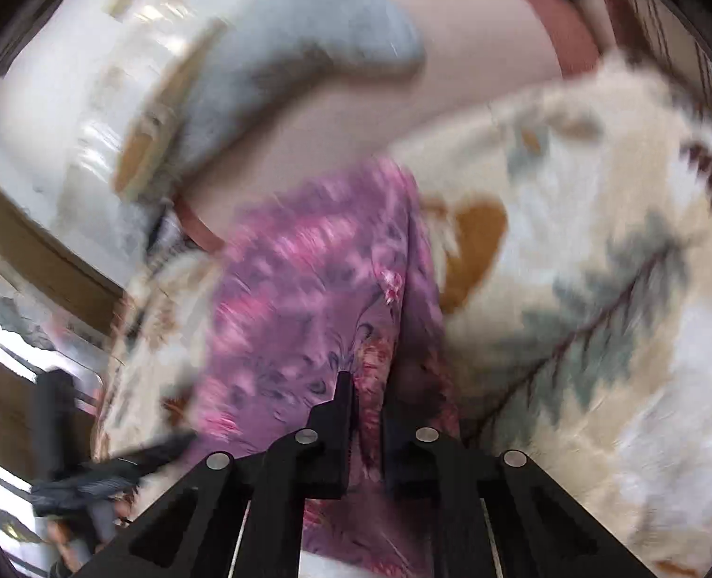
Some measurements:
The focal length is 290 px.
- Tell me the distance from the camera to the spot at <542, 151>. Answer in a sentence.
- The range from the camera to the spot at <542, 151> is 18.1 centimeters.
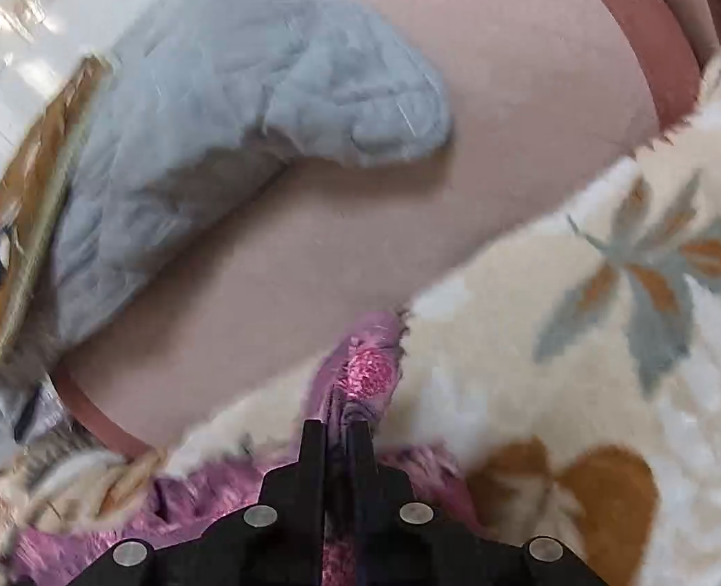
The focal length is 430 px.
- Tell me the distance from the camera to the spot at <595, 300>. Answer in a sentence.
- The range from the camera to the spot at <595, 300> is 21.1 centimeters.
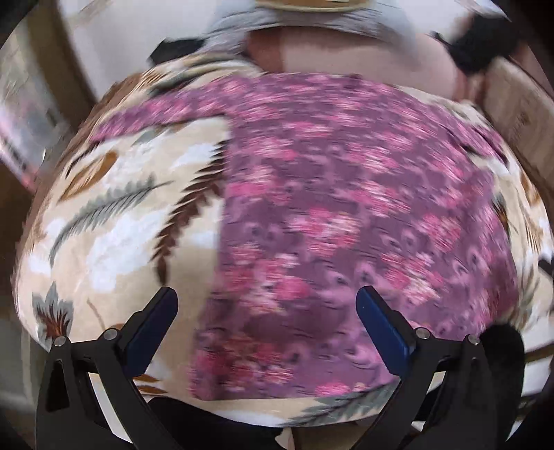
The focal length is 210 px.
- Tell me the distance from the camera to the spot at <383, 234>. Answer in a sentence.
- The range from the camera to the spot at <383, 234> is 18.2 centimeters.
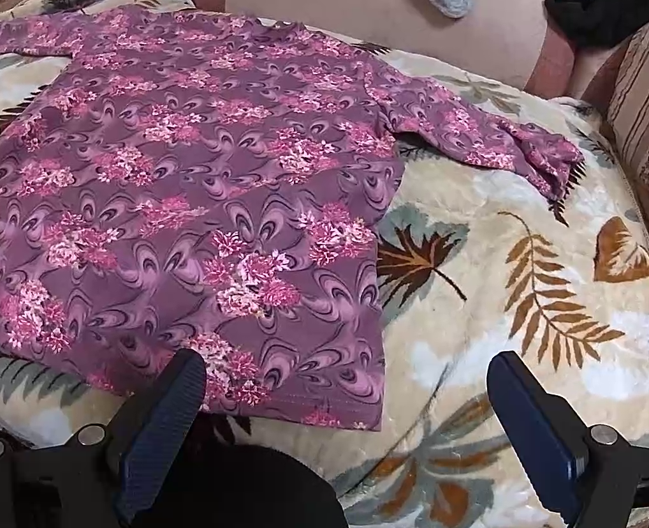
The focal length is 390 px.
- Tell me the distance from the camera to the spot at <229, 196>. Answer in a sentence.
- The range from the camera to the spot at <229, 196> is 29.6 centimeters.
